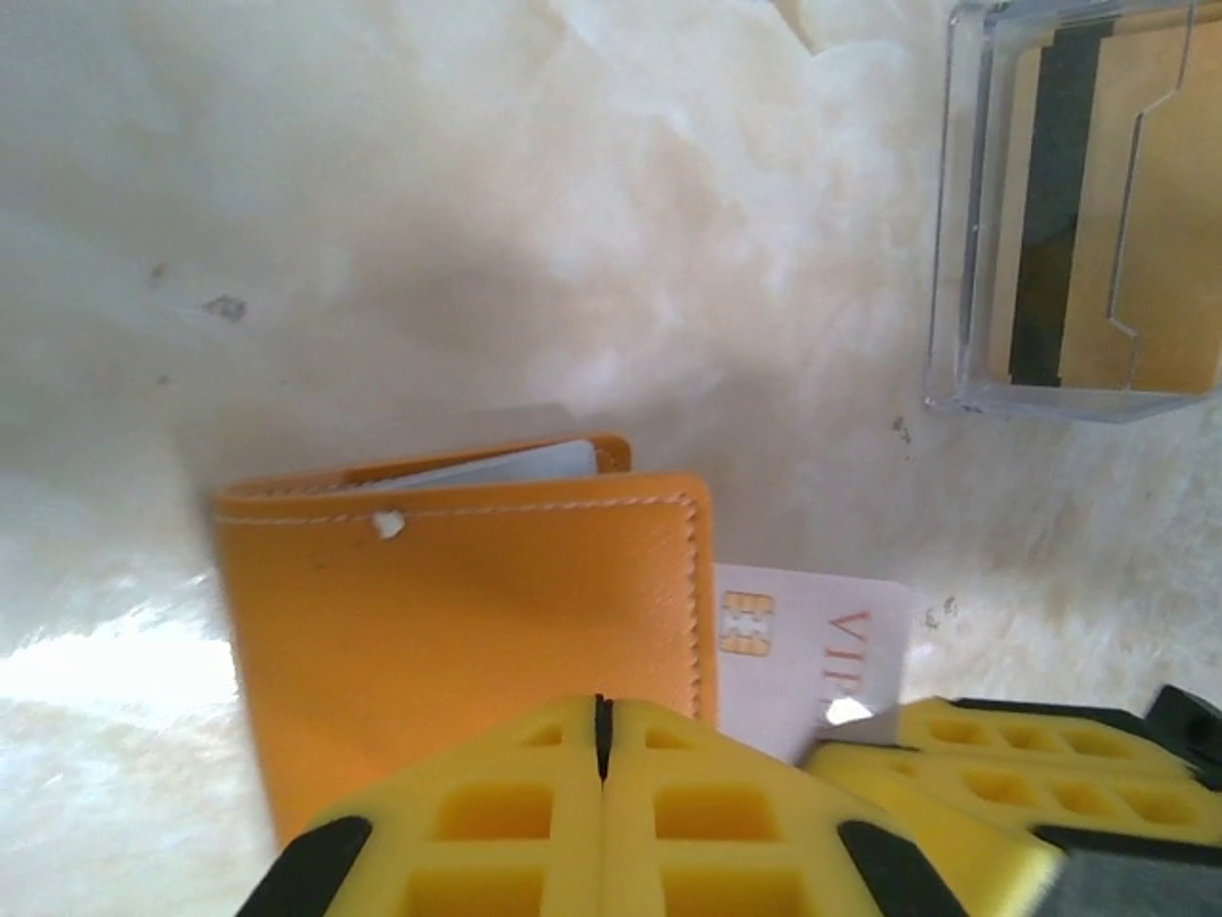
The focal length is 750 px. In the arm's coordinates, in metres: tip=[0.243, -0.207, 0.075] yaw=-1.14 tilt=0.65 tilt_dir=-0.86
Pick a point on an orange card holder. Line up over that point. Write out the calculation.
Orange card holder: pixel (459, 610)
Spot straight below the gripper: (505, 652)
Gap right in the image ≈ -0.005 m
Gap up in the image ≈ 0.007 m
Image right, in the arm's axes = (cos(yaw), sin(yaw)) = (cos(-1.14), sin(-1.14)) = (0.418, -0.909)
Image up, in the arm's axes = (-sin(yaw), cos(yaw)) = (0.909, 0.418)
Move = gap right × image right + gap up × image up = -0.005 × (0.418, -0.909) + 0.007 × (0.909, 0.418) = (0.004, 0.007) m
Goal = tip + move = (0.243, -0.207) + (0.004, 0.007) = (0.247, -0.200) m
Length of the move = √(0.004² + 0.007²) = 0.008 m
Lined up before the move (within 0.02 m)? 0.008 < 0.02, so yes
